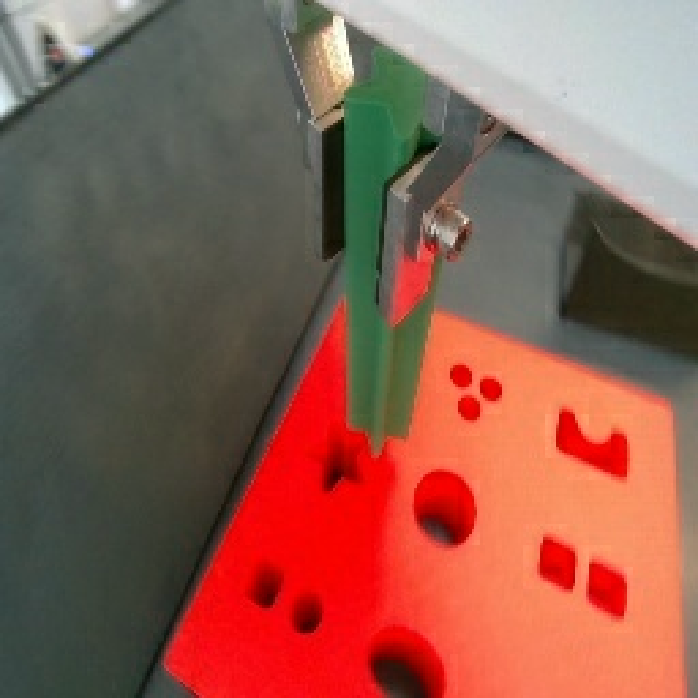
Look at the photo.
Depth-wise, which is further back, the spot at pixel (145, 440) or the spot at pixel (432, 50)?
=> the spot at pixel (145, 440)
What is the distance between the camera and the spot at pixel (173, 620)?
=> 26.3 centimeters
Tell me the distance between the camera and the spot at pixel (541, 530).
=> 23.7 centimeters
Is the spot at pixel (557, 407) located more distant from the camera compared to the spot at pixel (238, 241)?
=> no
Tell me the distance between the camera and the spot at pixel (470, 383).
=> 29.4 centimeters
